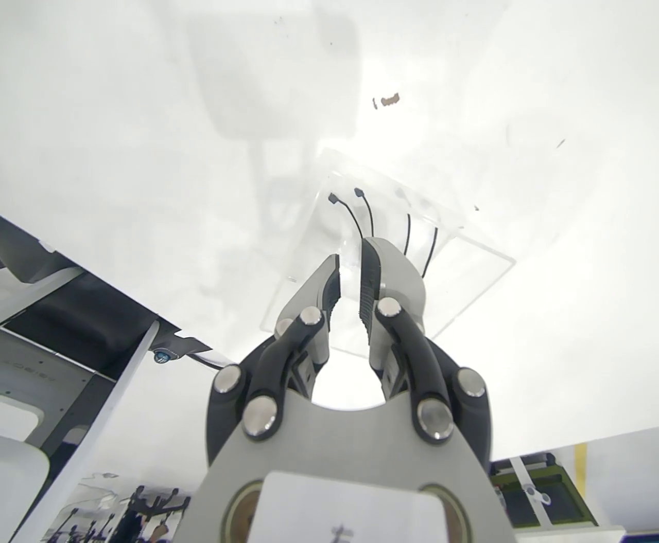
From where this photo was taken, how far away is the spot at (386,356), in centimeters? 8.2 cm
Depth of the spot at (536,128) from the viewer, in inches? 4.4 in
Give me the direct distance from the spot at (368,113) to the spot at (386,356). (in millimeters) 105 mm
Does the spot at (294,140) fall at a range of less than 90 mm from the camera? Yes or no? no
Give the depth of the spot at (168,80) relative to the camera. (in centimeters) 9.8 cm
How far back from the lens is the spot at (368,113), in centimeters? 10.6 cm
